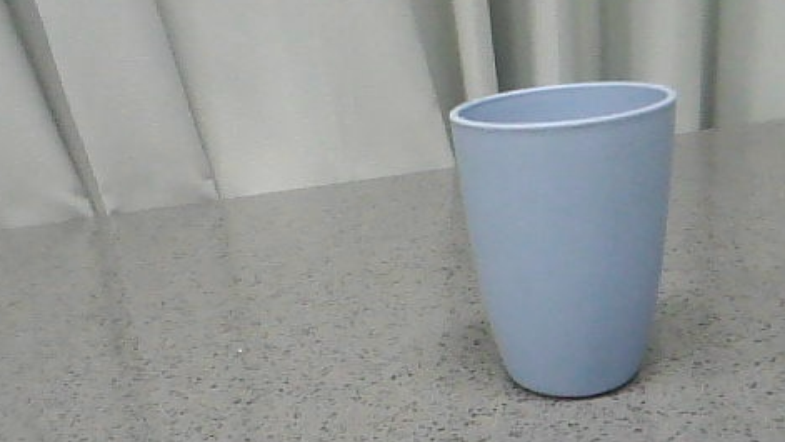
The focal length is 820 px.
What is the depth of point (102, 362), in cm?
39.4
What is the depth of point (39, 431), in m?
0.337
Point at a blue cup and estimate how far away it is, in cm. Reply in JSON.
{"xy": [570, 234], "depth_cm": 27.2}
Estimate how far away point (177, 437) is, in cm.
31.8
